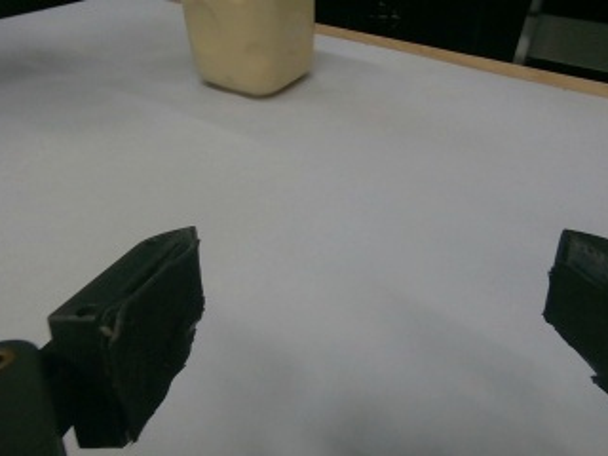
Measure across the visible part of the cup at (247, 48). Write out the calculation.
True span ≈ 9.6 cm
Edges: (192, 48), (312, 48)
Span in the image = 312 − 192 = 120 px
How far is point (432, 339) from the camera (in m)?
0.169
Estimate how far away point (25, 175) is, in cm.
24.8
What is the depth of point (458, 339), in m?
0.170
